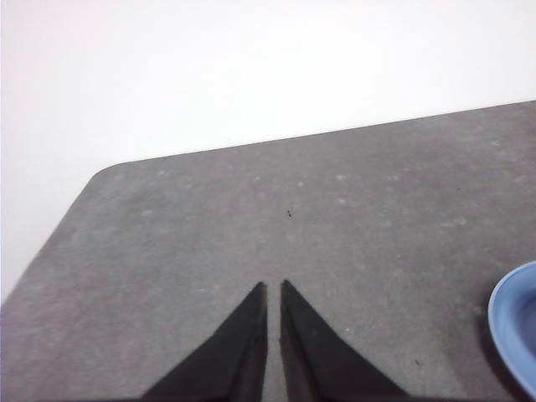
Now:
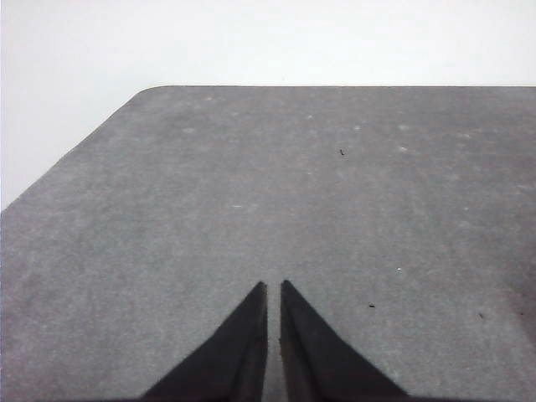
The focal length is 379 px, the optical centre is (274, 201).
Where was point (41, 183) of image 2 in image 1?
[13, 299]
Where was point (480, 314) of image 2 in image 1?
[416, 361]
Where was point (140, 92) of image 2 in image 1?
[94, 176]
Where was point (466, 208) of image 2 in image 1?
[398, 256]
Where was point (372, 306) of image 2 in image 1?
hidden
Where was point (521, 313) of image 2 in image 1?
[449, 354]
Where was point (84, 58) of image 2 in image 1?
[34, 152]
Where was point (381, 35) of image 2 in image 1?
[309, 92]
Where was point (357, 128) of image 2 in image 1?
[300, 184]
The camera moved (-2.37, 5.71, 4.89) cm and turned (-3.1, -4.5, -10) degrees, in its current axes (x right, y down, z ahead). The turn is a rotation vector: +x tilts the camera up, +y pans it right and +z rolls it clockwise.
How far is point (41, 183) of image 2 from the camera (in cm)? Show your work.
In image 1: (13, 299)
Lens distortion: small
Without the rotation = (13, 299) rotated by (3.1, 4.5, 10) degrees = (46, 232)
Parallax in y = 232 - 183 = 49 px
Pixels from centre = 232 - 201 = 31 px
Depth = (focal length × move down - pixels from centre × move ahead) / parallax = (379 × 5.71 - 31 × 4.89) / 49 = (2164.09 - 151.59) / 49 = 2012.5 / 49 = 41.1 cm
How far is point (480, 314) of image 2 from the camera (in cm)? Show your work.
In image 1: (416, 361)
Lens distortion: small
Without the rotation = (416, 361) rotated by (3.1, 4.5, 10) degrees = (418, 367)
Parallax in x = 418 - 480 = -62 px
Pixels from centre = 418 - 274 = 144 px
Depth = (focal length × move right - pixels from centre × move ahead) / parallax = (379 × (-2.37) - 144 × 4.89) / (-62) = (-898.23 - 704.16) / (-62) = -1602.39 / (-62) = 25.8 cm
